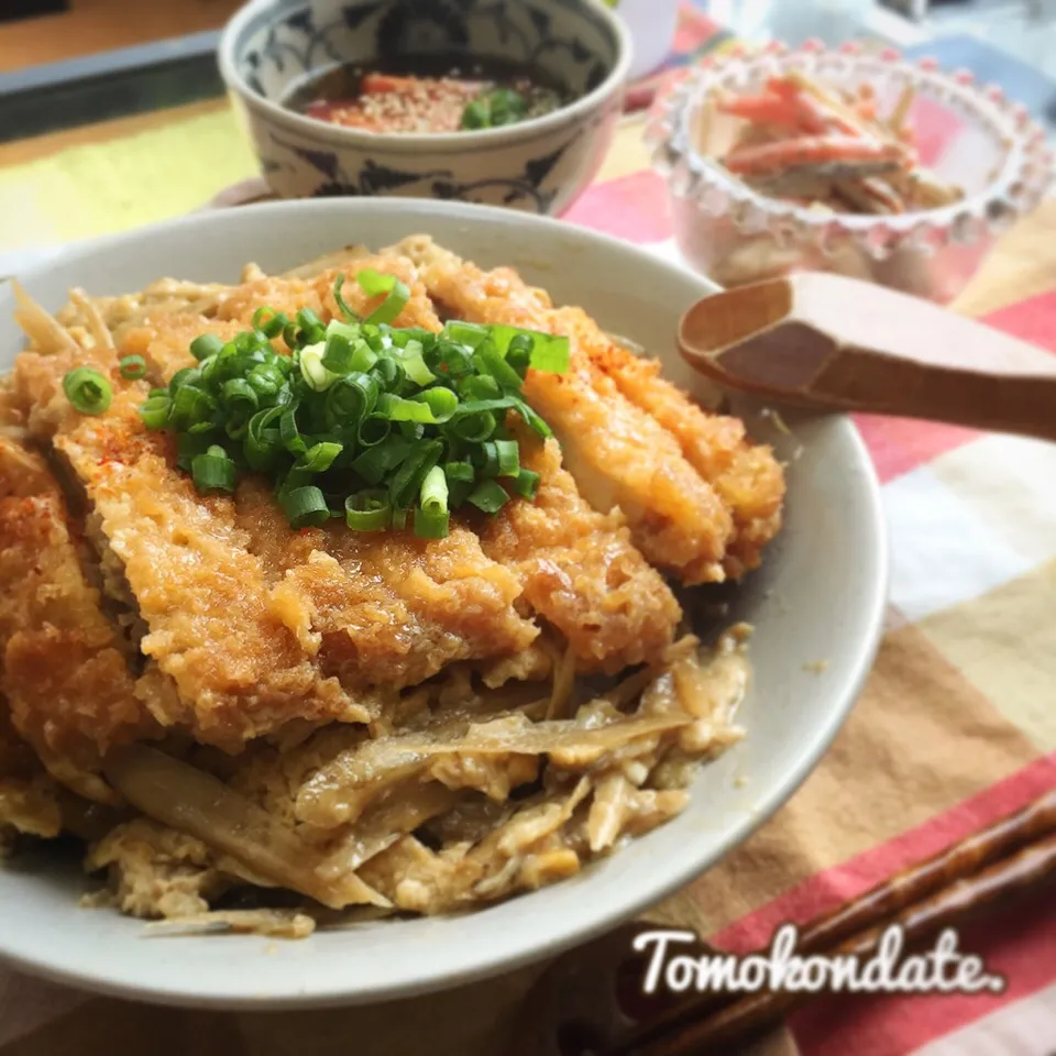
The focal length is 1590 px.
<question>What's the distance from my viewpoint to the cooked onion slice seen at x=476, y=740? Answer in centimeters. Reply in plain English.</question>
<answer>The cooked onion slice seen at x=476, y=740 sits 26.5 centimeters from the camera.</answer>
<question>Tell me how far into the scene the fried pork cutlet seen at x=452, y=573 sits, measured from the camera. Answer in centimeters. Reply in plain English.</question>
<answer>Along the camera's viewing axis, the fried pork cutlet seen at x=452, y=573 is 26.4 centimeters out.</answer>
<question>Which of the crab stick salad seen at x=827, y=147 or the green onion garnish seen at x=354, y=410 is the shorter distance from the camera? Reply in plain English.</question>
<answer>Comparing the crab stick salad seen at x=827, y=147 and the green onion garnish seen at x=354, y=410, the smaller distance from the camera belongs to the green onion garnish.</answer>
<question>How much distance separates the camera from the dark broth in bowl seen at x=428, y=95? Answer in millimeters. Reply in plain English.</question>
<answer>Looking through the camera, the dark broth in bowl seen at x=428, y=95 is about 420 millimeters away.</answer>
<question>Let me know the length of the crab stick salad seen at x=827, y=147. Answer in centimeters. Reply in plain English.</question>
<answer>The length of the crab stick salad seen at x=827, y=147 is about 7.1 centimeters.</answer>
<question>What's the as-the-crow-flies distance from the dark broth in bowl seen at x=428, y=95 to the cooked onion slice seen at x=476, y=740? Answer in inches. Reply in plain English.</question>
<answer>From the dark broth in bowl seen at x=428, y=95 to the cooked onion slice seen at x=476, y=740 it is 8.5 inches.</answer>
